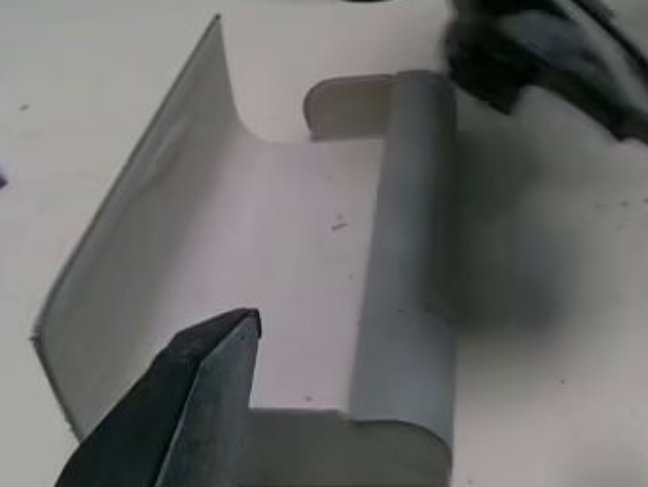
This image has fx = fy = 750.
Has the surface at column 334, row 23 got more than 30 inches of space between it and the camera? Return a boolean.
=> False
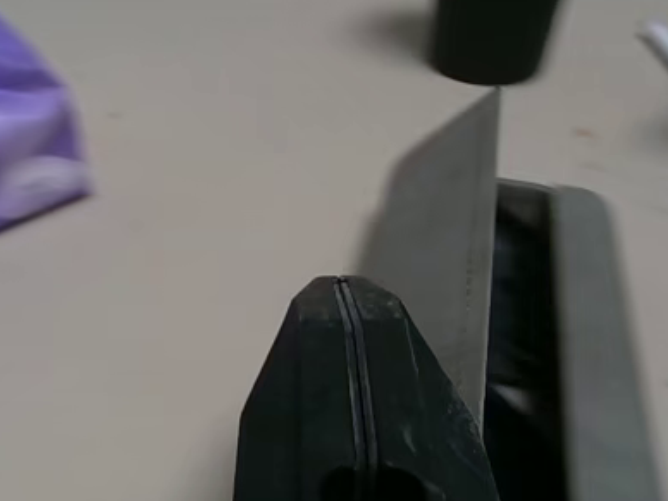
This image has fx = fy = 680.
Has the surface at column 494, row 30 got more than 10 inches of space between it and the camera? Return a boolean.
=> True
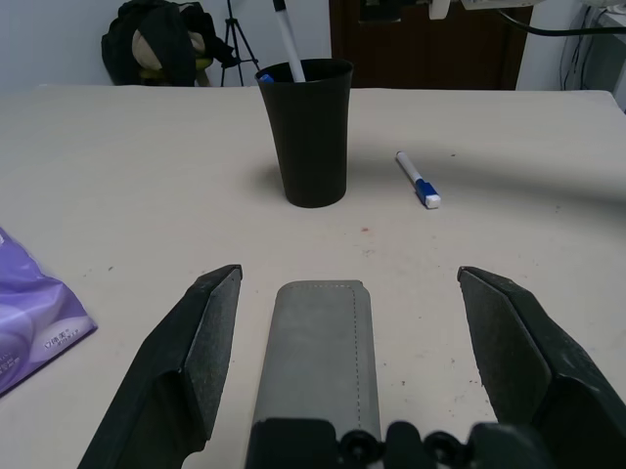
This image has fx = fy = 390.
Has the surface at column 424, row 199 got more than 30 inches of space between it and the camera? Return a boolean.
=> False
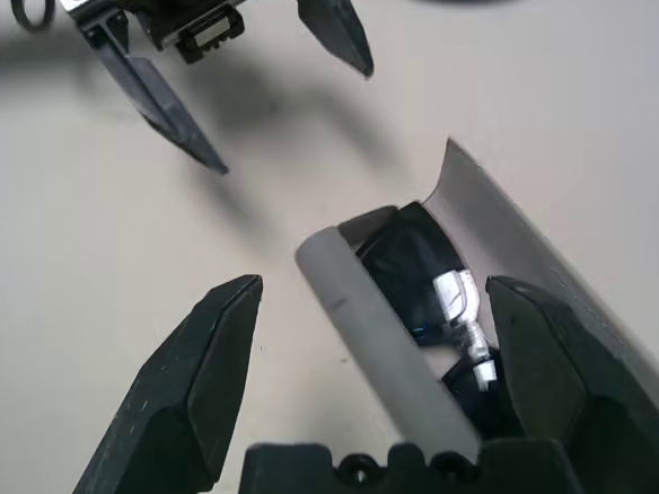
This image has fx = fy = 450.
Has the surface at column 362, row 307 got more than 10 inches of space between it and the camera? Return a boolean.
=> False
